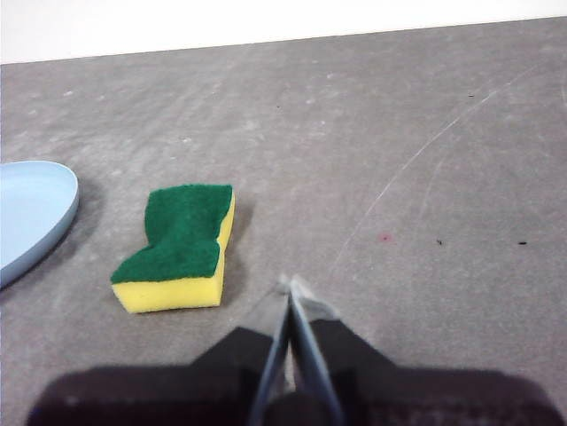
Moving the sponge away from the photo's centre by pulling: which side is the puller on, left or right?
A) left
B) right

A

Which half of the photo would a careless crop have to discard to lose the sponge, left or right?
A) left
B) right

A

